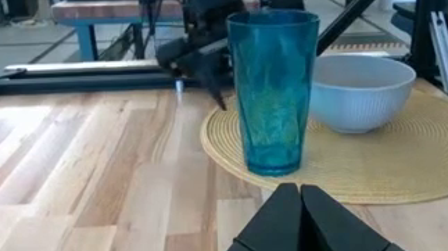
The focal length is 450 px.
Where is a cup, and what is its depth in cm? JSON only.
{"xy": [275, 35], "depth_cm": 40.8}
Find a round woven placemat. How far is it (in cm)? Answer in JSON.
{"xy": [422, 160], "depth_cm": 50.7}
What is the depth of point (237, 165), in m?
0.502
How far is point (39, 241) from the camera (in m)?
0.386
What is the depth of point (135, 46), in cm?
193.4
